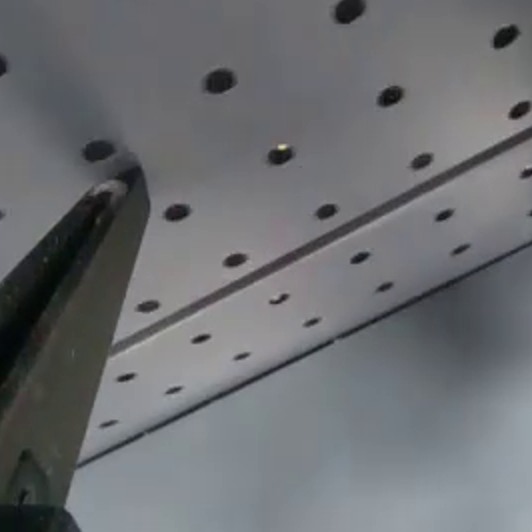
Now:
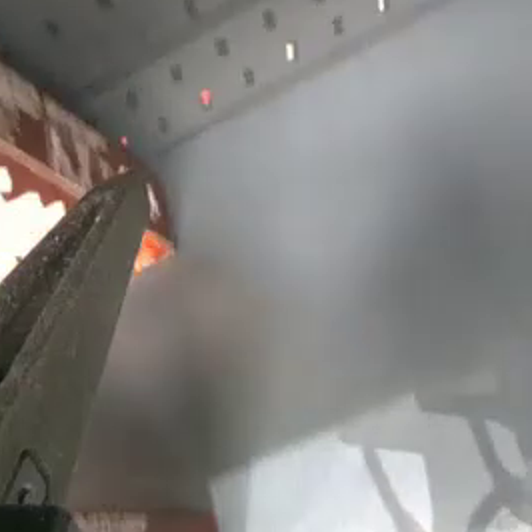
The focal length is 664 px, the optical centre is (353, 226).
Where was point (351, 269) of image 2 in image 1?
out of view
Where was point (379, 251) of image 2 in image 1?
out of view
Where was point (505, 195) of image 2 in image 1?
out of view
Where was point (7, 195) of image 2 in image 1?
out of view
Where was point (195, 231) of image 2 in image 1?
out of view
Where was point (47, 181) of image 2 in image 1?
out of view
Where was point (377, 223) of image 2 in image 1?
out of view
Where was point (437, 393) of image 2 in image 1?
out of view
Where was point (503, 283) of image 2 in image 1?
out of view
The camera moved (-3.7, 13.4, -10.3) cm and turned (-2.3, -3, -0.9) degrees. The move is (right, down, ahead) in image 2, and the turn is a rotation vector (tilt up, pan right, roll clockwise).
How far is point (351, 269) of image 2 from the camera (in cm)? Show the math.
In image 1: out of view, so can't triangulate
Estimated depth ~ 27.5 cm
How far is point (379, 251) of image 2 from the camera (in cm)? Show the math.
In image 1: out of view, so can't triangulate
Estimated depth ~ 27.4 cm
